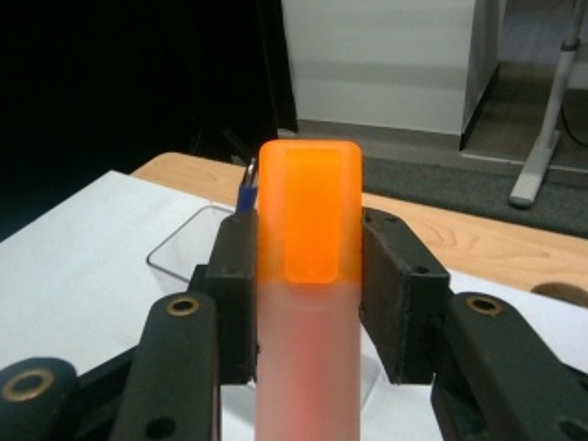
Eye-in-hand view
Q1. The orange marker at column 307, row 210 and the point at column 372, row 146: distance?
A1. The distance is about 1.71 metres.

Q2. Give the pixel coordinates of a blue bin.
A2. No blue bin in view, so I can't say.

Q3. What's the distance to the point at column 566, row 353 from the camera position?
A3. Depth: 0.26 metres.

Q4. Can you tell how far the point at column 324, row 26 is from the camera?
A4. Somewhere near 1.55 metres.

